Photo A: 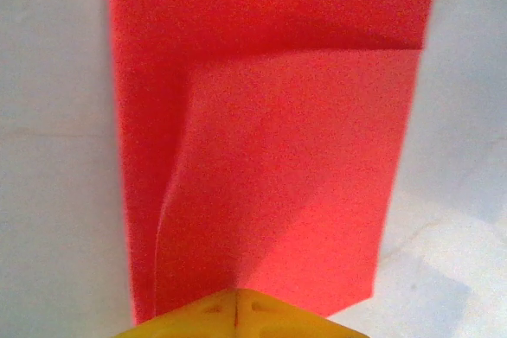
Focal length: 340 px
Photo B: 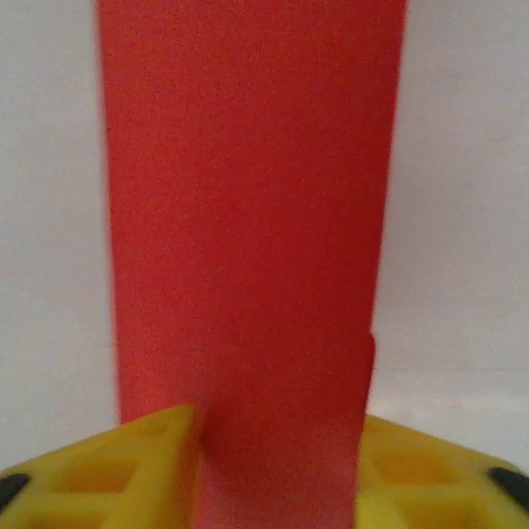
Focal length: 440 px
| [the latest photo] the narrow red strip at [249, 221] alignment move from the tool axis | left: 0.1 inches, up: 1.6 inches |
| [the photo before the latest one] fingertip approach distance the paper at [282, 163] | 0.5 inches |
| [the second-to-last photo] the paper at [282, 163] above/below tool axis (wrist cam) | up: 1.5 inches |
